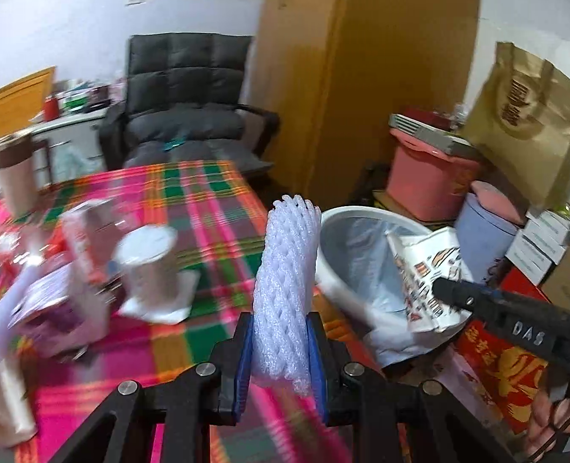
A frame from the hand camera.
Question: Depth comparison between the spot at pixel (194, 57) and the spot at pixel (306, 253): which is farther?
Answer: the spot at pixel (194, 57)

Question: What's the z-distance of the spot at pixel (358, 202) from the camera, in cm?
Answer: 77.9 cm

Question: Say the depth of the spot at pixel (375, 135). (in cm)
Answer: 66.9 cm

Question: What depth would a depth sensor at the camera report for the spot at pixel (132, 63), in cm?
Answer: 59.5 cm

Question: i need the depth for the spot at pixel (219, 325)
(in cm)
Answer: 19.9 cm

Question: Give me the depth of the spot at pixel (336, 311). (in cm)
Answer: 23.0 cm

